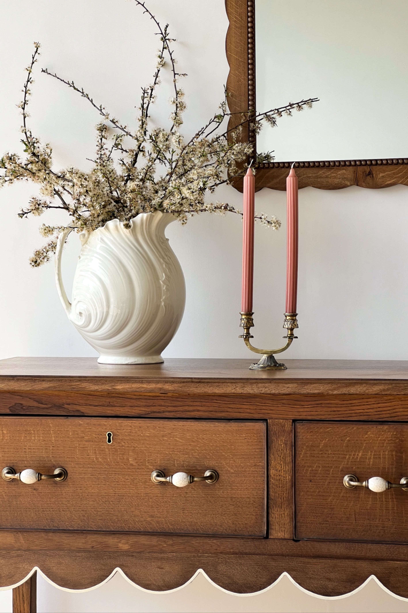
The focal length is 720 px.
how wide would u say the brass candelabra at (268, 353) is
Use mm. Approx. 100 mm.
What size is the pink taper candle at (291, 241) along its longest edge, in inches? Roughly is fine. Approx. 9 in.
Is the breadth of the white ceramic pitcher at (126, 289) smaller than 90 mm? Nope.
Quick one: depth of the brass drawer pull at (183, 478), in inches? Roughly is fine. Approx. 41 in.
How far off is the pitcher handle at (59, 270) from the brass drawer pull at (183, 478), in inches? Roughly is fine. Approx. 20 in.
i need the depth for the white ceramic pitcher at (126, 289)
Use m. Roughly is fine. Approx. 1.26 m.
